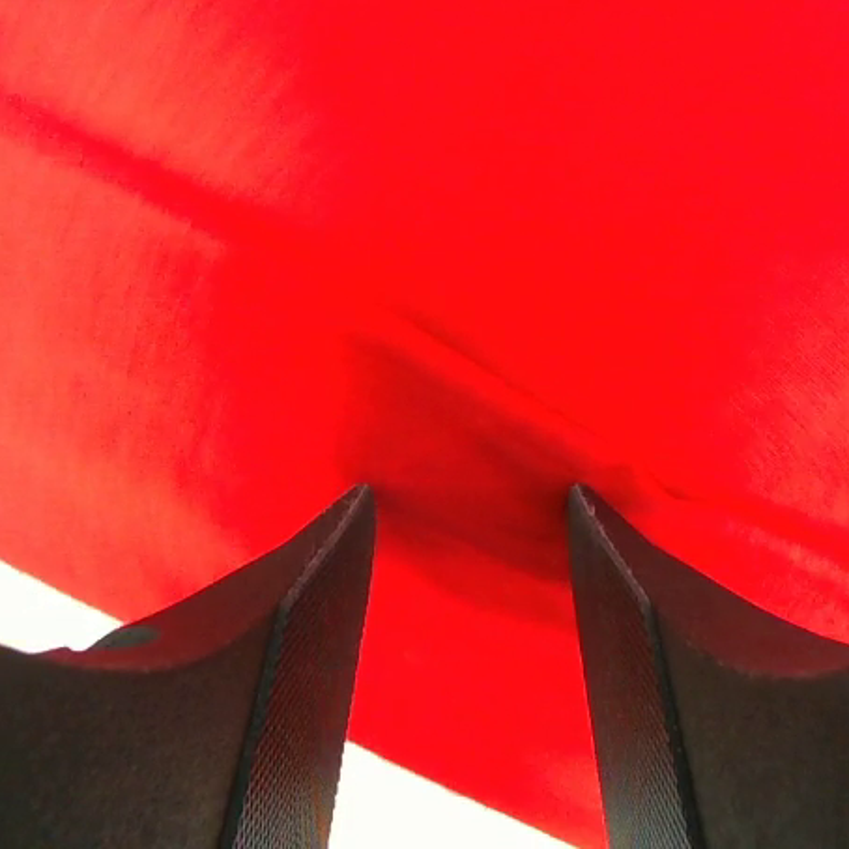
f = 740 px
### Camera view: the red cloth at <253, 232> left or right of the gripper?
The answer is left.

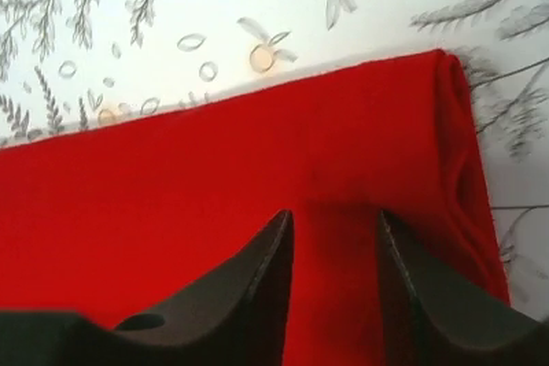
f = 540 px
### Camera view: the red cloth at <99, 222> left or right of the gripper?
The answer is left.

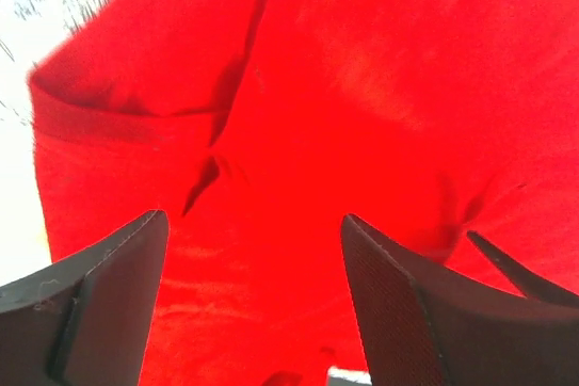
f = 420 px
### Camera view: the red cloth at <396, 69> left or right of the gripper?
The answer is right.

